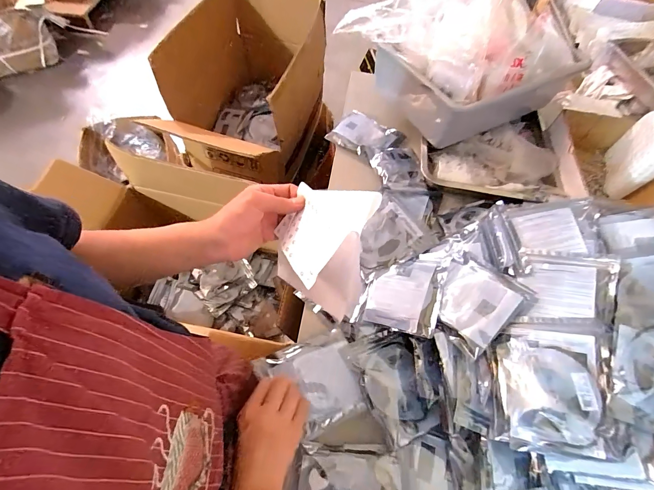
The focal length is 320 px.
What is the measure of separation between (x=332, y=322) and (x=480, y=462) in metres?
0.270

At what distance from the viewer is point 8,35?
181.7 cm

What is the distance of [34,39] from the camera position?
187.1cm

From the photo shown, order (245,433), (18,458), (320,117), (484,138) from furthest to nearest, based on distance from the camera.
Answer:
(320,117) → (484,138) → (245,433) → (18,458)

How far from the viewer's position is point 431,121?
2.485 ft

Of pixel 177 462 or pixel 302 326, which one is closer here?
pixel 177 462

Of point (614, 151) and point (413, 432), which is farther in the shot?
point (614, 151)

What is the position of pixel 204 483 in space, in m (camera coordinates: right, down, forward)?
(-0.105, 0.205, 0.272)

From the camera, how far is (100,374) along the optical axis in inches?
7.68

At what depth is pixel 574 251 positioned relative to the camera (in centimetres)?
43.5

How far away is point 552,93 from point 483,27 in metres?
0.302

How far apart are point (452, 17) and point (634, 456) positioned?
713mm

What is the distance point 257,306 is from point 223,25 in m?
0.903

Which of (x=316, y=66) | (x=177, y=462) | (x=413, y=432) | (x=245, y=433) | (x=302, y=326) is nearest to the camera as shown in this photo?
(x=177, y=462)

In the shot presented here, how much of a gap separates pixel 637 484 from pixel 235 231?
19.88 inches

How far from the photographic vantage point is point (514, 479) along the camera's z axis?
406 mm

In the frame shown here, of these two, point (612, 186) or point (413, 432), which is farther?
point (612, 186)

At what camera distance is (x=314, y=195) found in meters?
0.393

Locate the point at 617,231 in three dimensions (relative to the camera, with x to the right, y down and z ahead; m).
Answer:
(0.426, -0.019, 0.463)

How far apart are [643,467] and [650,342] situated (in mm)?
129

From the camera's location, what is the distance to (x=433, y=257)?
530mm

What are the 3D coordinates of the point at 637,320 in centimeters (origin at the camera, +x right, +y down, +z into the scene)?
(35.8, 8.7, 36.4)

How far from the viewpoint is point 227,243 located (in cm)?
36.5
